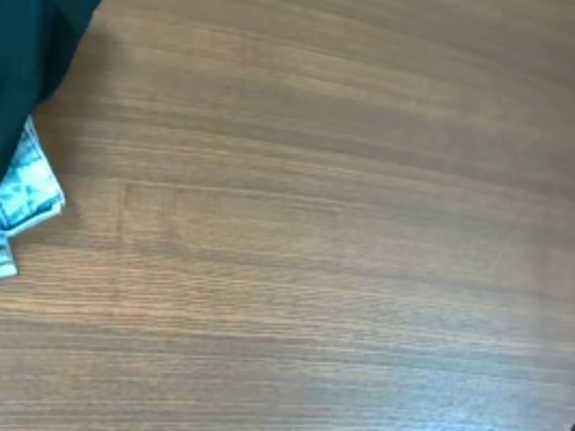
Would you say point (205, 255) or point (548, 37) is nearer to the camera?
point (205, 255)

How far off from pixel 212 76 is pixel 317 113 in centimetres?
9.3

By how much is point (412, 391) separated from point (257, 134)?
0.743 ft

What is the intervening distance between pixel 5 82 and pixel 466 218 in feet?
1.292

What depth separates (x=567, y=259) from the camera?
2.121 feet

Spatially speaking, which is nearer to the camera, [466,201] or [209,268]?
[209,268]

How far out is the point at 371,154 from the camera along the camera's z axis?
586 millimetres

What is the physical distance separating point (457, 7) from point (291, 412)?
1.394ft

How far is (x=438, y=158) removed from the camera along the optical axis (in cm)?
61.8

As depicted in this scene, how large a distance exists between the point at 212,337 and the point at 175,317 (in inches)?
1.13

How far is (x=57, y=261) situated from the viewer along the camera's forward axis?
17.48 inches

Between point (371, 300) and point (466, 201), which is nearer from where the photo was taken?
point (371, 300)

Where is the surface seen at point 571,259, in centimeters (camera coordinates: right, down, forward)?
(25.3, 4.0, 64.9)

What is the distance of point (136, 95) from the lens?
1.663 ft

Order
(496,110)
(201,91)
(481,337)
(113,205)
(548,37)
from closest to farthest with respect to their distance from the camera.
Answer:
1. (113,205)
2. (201,91)
3. (481,337)
4. (496,110)
5. (548,37)

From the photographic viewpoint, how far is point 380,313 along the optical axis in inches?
21.33

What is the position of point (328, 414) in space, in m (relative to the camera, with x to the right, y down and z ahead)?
(0.028, 0.140, 0.497)

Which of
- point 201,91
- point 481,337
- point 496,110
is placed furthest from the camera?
point 496,110

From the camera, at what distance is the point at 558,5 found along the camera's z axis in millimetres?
758

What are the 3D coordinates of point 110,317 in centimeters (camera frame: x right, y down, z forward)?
(-11.6, 6.7, 44.9)

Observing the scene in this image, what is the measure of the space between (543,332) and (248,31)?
1.157 ft

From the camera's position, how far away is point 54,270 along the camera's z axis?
442mm

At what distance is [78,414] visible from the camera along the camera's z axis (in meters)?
0.422
